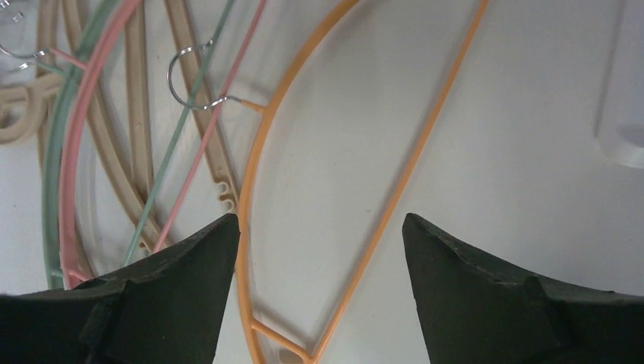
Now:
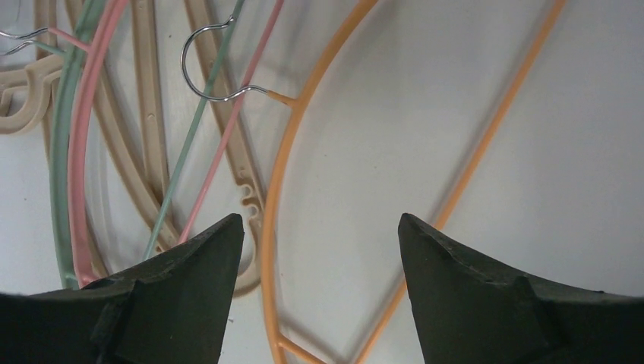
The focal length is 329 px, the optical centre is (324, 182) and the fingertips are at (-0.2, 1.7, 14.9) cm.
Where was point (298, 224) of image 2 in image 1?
[269, 217]
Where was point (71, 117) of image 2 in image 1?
[65, 128]
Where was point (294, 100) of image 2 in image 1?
[264, 107]
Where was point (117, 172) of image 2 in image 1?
[106, 176]
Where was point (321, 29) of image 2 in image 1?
[287, 48]
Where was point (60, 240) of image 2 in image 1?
[48, 240]
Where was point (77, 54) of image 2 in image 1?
[75, 73]
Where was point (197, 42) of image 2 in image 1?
[181, 61]
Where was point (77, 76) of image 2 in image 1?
[73, 91]
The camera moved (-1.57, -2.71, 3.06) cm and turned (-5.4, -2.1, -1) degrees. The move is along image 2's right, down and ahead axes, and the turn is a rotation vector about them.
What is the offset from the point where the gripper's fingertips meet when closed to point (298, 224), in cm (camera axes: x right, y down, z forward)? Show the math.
Same point in image 1: (269, 217)
Lens distortion: small
With the camera's turn undone = (269, 217) rotated by (5.4, 2.1, 1) degrees = (281, 185)
Parallax in y = 185 - 224 = -39 px
Pixels from centre = 185 - 182 = 3 px
Depth = (focal length * move down - pixels from centre * move ahead) / parallax = (329 * (-2.71) - 3 * 3.06) / (-39) = (-891.59 - 9.18) / (-39) = -900.77 / (-39) = 23.1 cm
Right of the camera = (x - centre x) * depth / focal length = (298 - 324) * 23.1 / 329 = -1.8 cm
Down from the camera = (y - centre y) * depth / focal length = (224 - 182) * 23.1 / 329 = 2.9 cm
From the fingertips = (right, down, depth) - fingertips = (-1.8, 2.9, 23.1) - (-0.2, 1.7, 14.9) = (-1.6, 1.2, 8.2) cm
Between the fingers? no
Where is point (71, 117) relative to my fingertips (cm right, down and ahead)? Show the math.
Same point in image 1: (65, 128)
Lens distortion: small
With the camera's turn undone = (65, 128) rotated by (5.4, 2.1, 1) degrees = (80, 93)
Parallax in y = 93 - 117 = -24 px
Pixels from centre = 93 - 182 = -89 px
Depth = (focal length * move down - pixels from centre * move ahead) / parallax = (329 * (-2.71) - (-89) * 3.06) / (-24) = (-891.59 - (-272.34)) / (-24) = -619.25 / (-24) = 25.8 cm
Right of the camera ≈ -20.2 cm
Down from the camera ≈ -5.1 cm
From the fingertips = (right, down, depth) - fingertips = (-20.2, -5.1, 25.8) - (-0.2, 1.7, 14.9) = (-20.0, -6.8, 10.9) cm
Between the fingers? no
